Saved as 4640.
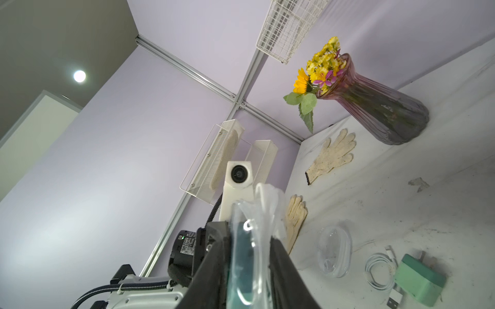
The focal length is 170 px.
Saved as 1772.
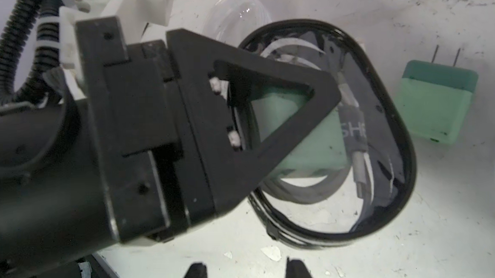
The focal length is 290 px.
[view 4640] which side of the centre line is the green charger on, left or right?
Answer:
right
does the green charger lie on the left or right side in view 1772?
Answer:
right
